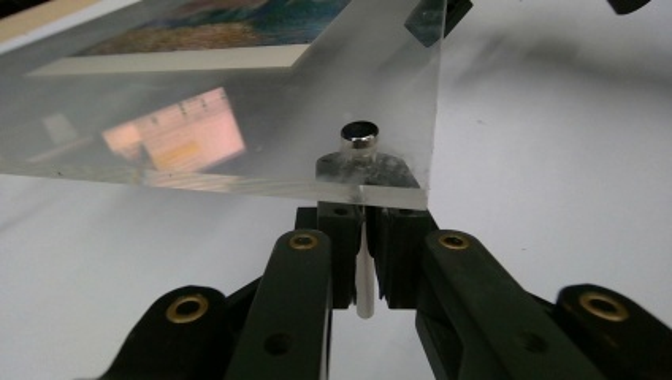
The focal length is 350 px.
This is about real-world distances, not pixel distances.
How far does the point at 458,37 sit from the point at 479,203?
187 millimetres

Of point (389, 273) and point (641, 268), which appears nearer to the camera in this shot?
point (389, 273)

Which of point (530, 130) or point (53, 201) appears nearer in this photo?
point (53, 201)

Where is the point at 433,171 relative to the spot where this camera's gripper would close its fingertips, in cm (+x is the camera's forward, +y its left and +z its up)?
(10.2, -5.4, 0.7)

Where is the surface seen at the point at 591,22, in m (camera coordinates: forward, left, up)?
(0.331, -0.248, 0.163)

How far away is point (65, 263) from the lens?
0.17 meters

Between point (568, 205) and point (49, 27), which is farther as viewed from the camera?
point (49, 27)

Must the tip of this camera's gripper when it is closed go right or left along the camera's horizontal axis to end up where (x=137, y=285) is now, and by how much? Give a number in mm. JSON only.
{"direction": "left", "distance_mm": 100}

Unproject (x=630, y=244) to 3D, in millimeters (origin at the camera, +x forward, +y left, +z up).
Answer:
(181, -156, -29)

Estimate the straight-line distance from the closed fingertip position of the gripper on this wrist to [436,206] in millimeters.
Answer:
102

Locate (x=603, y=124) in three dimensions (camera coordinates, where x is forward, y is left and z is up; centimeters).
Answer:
(23.9, -18.7, 4.6)

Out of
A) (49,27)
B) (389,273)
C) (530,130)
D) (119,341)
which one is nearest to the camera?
(389,273)

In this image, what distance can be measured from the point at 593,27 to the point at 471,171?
0.25 meters

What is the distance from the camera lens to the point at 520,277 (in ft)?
0.55

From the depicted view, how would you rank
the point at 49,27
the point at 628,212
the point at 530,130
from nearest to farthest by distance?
1. the point at 628,212
2. the point at 530,130
3. the point at 49,27

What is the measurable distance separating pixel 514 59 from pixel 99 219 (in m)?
0.32

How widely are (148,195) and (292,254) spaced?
16.2 cm

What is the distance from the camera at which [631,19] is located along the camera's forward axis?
336 mm

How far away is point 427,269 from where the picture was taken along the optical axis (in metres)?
0.07

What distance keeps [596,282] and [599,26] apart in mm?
287

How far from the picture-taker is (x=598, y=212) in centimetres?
19.3

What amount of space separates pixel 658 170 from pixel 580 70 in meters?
0.11

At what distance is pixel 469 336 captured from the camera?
55 millimetres

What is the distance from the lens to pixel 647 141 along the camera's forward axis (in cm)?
22.9

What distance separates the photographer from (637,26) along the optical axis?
329 millimetres

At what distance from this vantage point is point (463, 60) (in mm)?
285

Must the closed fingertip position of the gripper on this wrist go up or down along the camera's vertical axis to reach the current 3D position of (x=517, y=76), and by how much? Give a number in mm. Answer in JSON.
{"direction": "up", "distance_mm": 86}
